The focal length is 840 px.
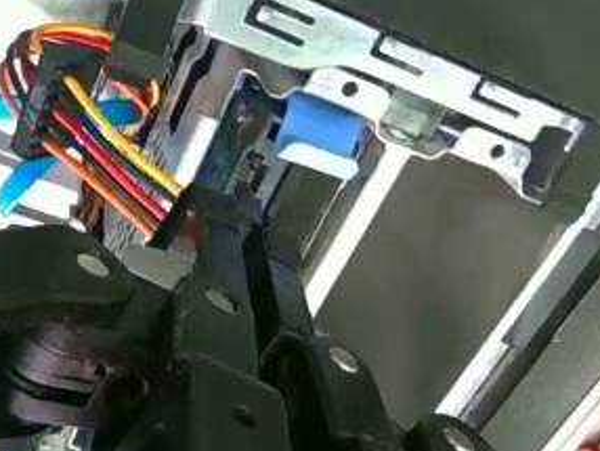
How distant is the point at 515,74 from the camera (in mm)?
159

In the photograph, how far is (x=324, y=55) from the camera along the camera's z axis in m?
0.155

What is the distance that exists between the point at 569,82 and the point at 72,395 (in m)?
0.108

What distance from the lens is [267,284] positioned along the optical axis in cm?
14.2

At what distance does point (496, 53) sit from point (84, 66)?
0.076 metres

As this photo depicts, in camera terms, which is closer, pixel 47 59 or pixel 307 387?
pixel 307 387

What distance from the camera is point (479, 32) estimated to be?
0.154 meters

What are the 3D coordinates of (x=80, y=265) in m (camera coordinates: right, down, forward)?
(-0.029, 0.005, 0.107)

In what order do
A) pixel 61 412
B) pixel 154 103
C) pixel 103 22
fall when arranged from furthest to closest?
pixel 103 22
pixel 154 103
pixel 61 412

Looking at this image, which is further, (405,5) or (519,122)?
(519,122)

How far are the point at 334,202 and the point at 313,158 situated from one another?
1.9 cm

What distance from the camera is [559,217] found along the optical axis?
0.591 ft

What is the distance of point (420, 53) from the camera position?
0.158 m

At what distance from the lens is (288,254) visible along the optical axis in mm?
151

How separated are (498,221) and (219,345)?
139 mm

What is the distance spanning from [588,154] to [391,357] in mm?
114

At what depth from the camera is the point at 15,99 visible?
0.188 m

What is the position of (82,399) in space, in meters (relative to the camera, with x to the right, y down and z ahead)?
(-0.029, 0.023, 0.107)

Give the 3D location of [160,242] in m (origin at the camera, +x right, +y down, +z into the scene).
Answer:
(-0.025, 0.003, 0.150)

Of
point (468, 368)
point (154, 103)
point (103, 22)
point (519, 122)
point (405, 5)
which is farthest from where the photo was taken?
point (103, 22)

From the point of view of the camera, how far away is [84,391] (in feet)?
0.353
